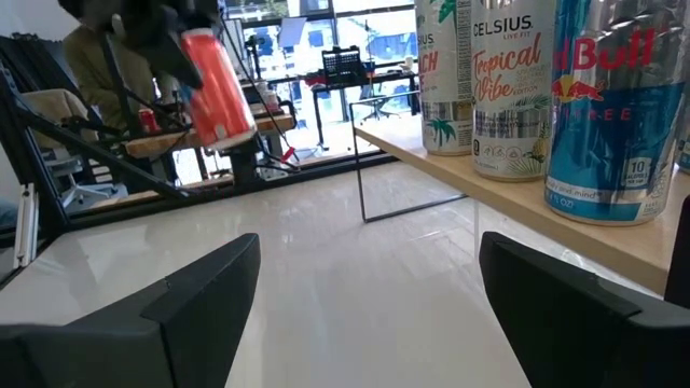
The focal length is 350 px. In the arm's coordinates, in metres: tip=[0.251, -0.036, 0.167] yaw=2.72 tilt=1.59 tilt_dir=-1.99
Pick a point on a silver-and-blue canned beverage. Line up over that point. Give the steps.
Silver-and-blue canned beverage: at (621, 42)
Where the gripper would land: below the image
Error right in the image ≈ 0.109 m
Error up in the image ≈ 0.058 m
Image right, in the arm's axes = (cos(yaw), sin(yaw)) = (cos(2.72), sin(2.72)) = (-0.912, 0.409)
Image up, in the arm's axes = (-sin(yaw), cos(yaw)) = (-0.409, -0.912)
Move = error right * image right + error up * image up = 0.109 * (-0.912, 0.409) + 0.058 * (-0.409, -0.912) = (-0.123, -0.008) m
Target = tip + move = (0.251, -0.036) + (-0.123, -0.008) = (0.128, -0.044) m
Length of the move = sqrt((-0.123)^2 + (-0.008)^2) = 0.123 m
Lined up before moving (within 0.02 m)? 0.123 >= 0.02, so no
